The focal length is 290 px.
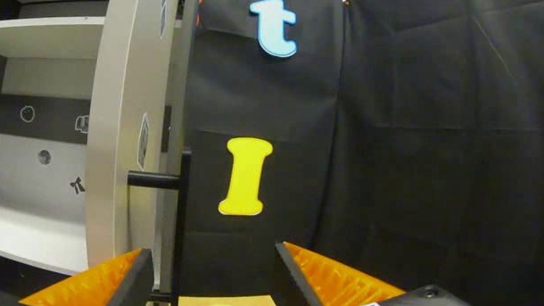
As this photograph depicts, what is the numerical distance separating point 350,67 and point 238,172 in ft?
2.10

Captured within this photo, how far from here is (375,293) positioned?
93 mm

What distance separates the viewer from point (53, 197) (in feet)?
1.69

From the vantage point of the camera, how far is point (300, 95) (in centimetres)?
104.5

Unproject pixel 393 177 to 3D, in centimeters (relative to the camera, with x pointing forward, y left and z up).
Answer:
(86.2, -39.6, -9.5)

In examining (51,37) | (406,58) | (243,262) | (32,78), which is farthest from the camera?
(243,262)

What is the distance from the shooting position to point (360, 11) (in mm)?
1061

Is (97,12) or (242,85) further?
(242,85)

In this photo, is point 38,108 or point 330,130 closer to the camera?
point 38,108

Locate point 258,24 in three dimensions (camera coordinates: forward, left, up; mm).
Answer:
(969, 32, 541)

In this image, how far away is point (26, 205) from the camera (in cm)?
49.4

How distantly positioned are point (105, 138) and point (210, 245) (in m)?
0.95

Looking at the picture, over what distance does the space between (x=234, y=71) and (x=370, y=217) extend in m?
0.73

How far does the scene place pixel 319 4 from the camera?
3.590 ft

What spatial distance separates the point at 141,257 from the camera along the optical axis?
124 millimetres

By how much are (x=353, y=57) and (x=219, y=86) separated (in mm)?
564

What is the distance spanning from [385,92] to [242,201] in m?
0.66

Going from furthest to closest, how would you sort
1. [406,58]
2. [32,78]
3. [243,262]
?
[243,262], [406,58], [32,78]

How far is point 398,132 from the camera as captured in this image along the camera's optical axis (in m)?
0.86

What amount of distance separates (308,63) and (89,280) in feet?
3.56

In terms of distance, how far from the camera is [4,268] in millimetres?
432

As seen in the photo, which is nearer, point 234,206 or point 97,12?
point 97,12

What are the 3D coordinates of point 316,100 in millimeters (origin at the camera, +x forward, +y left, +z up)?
(1073, -175, 223)
